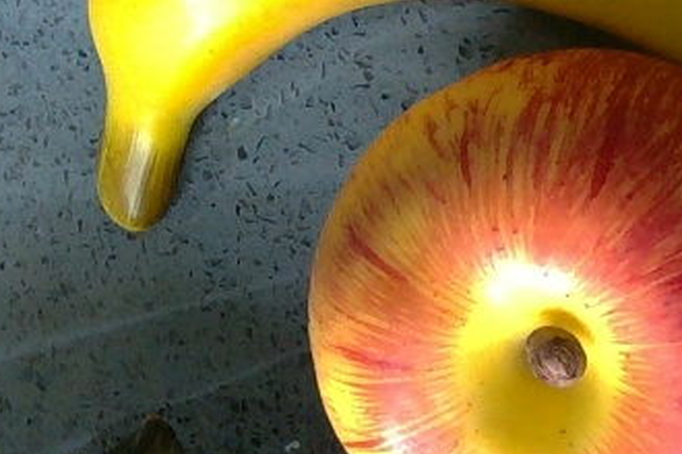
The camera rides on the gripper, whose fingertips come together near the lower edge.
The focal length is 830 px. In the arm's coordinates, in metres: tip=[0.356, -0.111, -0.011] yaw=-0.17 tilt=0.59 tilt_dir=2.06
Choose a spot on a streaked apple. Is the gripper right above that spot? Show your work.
Streaked apple: at (583, 322)
Going straight down, the gripper lands at: (508, 447)
Offset right in the image ≈ 0.008 m
Offset up in the image ≈ 0.017 m
Image right, in the arm's axes = (cos(yaw), sin(yaw)) = (cos(-0.17), sin(-0.17)) = (0.986, -0.169)
Image up, in the arm's axes = (-sin(yaw), cos(yaw)) = (0.169, 0.986)
Move = offset right × image right + offset up × image up = 0.008 × (0.986, -0.169) + 0.017 × (0.169, 0.986) = (0.011, 0.015) m
New position = tip + move = (0.356, -0.111) + (0.011, 0.015) = (0.367, -0.096) m
Length of the move = √(0.011² + 0.015²) = 0.019 m
Lined up (within 0.02 m)? 0.019 < 0.02, so yes
